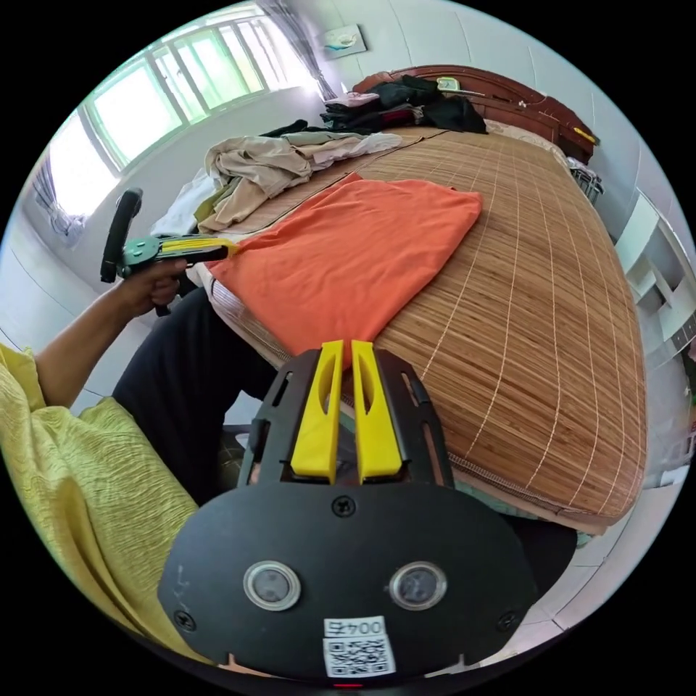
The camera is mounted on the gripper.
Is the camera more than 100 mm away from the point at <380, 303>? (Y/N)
Y
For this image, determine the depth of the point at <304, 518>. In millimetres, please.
Somewhere near 41 mm.
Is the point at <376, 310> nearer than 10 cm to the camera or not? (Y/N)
N
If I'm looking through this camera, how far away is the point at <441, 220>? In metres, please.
Its depth is about 0.255 m.
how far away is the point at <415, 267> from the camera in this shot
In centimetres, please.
About 21.4 cm.
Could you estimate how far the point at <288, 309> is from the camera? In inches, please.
It's about 7.9 in away.
